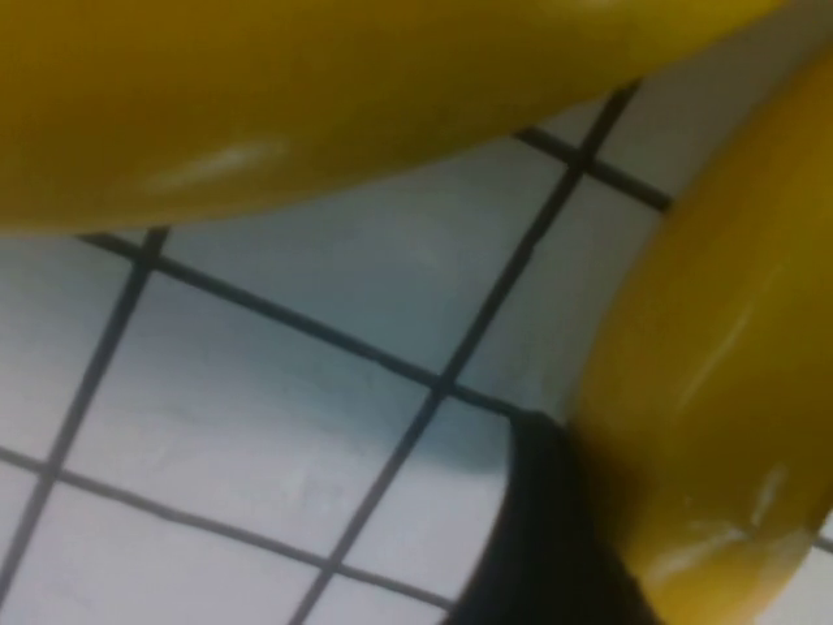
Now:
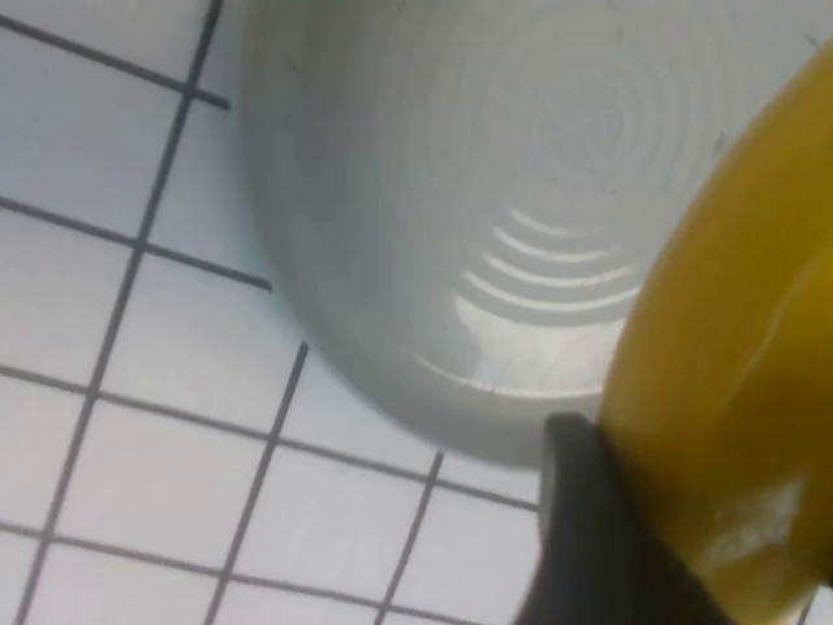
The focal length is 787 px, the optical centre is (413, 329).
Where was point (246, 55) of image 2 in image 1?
out of view
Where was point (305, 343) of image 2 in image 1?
out of view
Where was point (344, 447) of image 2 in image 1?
out of view
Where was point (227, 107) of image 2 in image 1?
out of view
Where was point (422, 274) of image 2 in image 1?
out of view
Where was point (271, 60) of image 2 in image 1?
out of view
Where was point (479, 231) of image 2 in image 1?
out of view
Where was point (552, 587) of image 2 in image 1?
on the gripper
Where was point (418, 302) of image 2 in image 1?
out of view
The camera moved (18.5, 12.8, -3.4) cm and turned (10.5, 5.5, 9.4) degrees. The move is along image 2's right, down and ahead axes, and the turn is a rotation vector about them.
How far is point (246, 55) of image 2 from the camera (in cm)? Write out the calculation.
Match in image 1: out of view, so can't triangulate
Depth ~ 18.2 cm
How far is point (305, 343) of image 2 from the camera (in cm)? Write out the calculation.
Match in image 1: out of view, so can't triangulate
Depth ~ 21.5 cm
